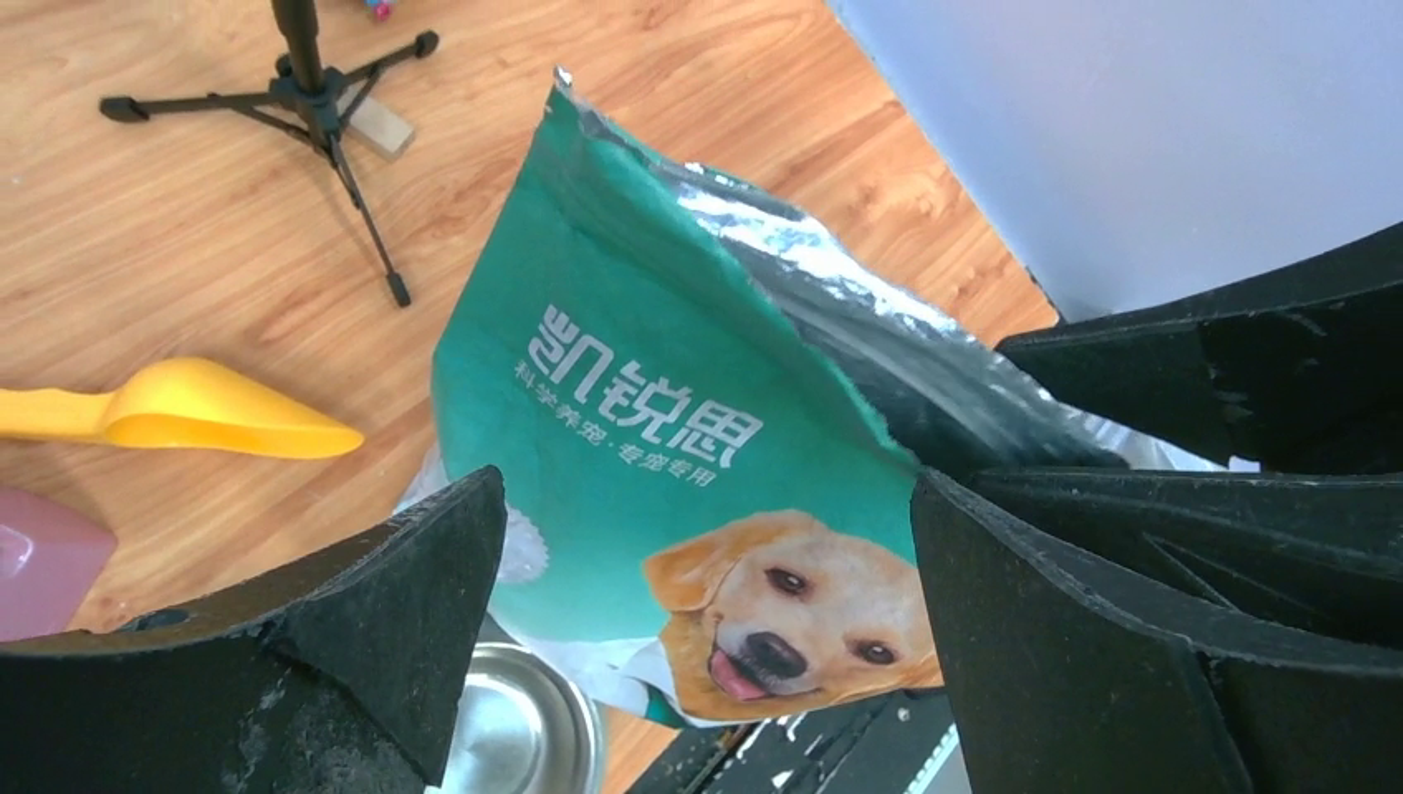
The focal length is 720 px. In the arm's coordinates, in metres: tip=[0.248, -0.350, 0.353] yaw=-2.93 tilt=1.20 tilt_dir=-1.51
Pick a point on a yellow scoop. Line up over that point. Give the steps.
Yellow scoop: at (184, 407)
Where the gripper would land: (639, 516)
Error right in the picture ~ -0.178 m
Error up in the picture ~ 0.069 m
Picture right, in the arm's axes = (cos(yaw), sin(yaw)) = (cos(-2.93), sin(-2.93)) = (-0.978, -0.210)
Picture up, in the arm's axes = (-sin(yaw), cos(yaw)) = (0.210, -0.978)
Move = error right * picture right + error up * picture up = -0.178 * (-0.978, -0.210) + 0.069 * (0.210, -0.978) = (0.189, -0.030) m
New position = tip + move = (0.248, -0.350) + (0.189, -0.030) = (0.437, -0.380) m
Distance to move = sqrt(0.189**2 + (-0.030)**2) = 0.191 m
Lined up to begin with (within 0.02 m)? 0.191 >= 0.02, so no
